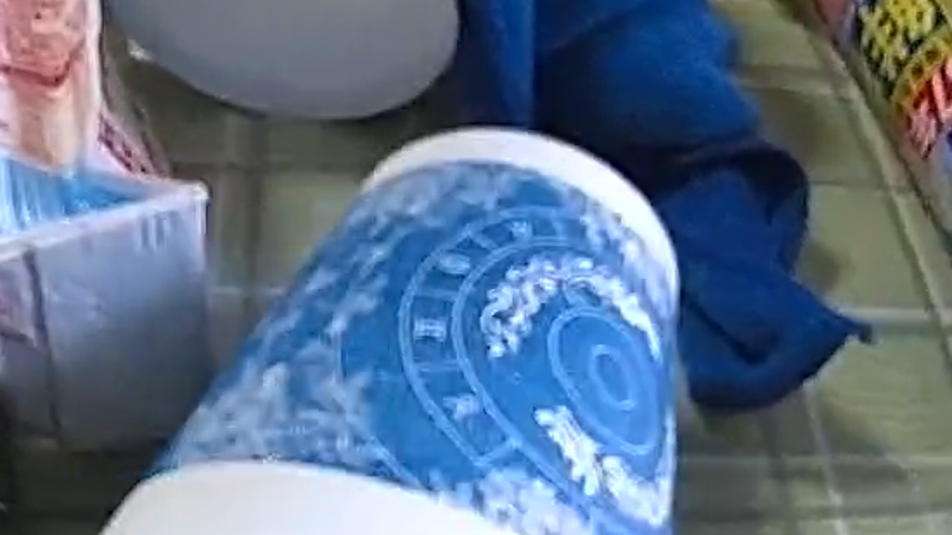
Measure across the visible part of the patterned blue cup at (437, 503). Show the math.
Real size ≈ 5.6 cm
Edge pixels: (146, 480), (670, 523)
Apparent size = √((670 − 146)² + (523 − 480)²) = 526 px
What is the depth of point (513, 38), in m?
0.174
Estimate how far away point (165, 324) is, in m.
0.140
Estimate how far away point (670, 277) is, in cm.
14.4
